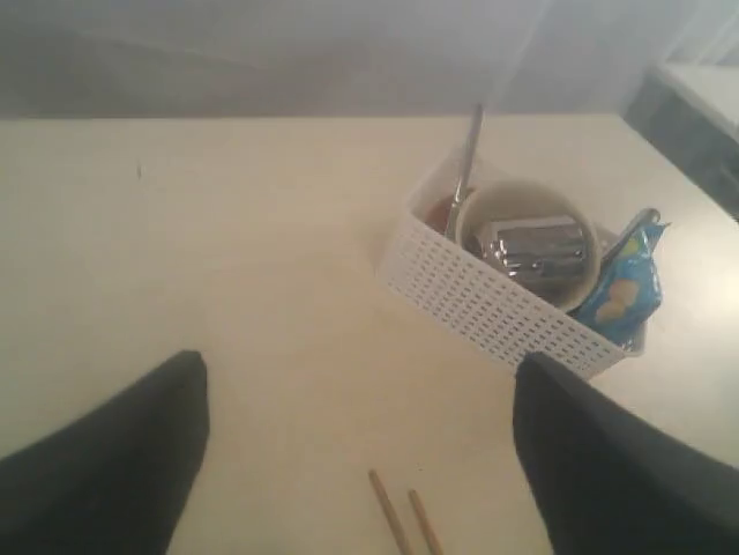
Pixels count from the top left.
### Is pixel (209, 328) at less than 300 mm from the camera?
No

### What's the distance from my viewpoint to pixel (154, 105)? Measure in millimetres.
658

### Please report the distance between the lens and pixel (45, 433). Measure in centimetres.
33.7

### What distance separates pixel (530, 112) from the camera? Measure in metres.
1.081

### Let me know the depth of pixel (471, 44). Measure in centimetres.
84.7

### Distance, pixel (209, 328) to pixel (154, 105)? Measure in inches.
13.7

